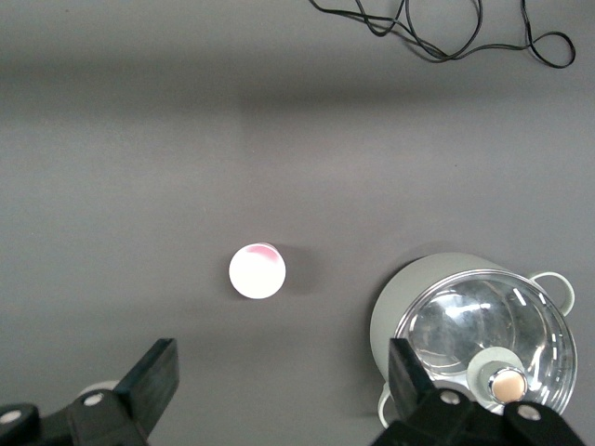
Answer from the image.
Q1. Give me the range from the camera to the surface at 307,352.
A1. 59.3 cm

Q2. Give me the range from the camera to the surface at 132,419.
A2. 11.4 cm

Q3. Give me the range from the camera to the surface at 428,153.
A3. 57.5 cm

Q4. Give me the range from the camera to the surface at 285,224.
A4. 57.8 cm

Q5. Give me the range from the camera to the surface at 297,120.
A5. 56.7 cm

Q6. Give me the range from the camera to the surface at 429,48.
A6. 56.3 cm

